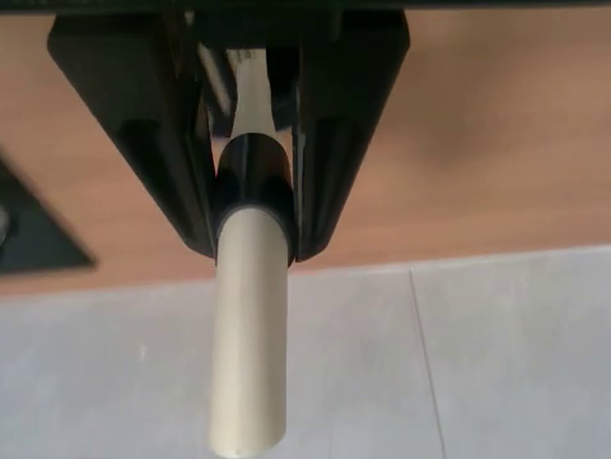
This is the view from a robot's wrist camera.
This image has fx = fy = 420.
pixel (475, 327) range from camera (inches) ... 23.7
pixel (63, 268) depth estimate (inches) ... 28.6
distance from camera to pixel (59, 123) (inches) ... 19.1
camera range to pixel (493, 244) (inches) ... 23.9
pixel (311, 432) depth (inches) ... 21.5
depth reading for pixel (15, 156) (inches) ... 20.9
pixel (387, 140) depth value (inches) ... 18.9
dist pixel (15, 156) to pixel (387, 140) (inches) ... 19.3
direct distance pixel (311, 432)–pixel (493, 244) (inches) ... 14.5
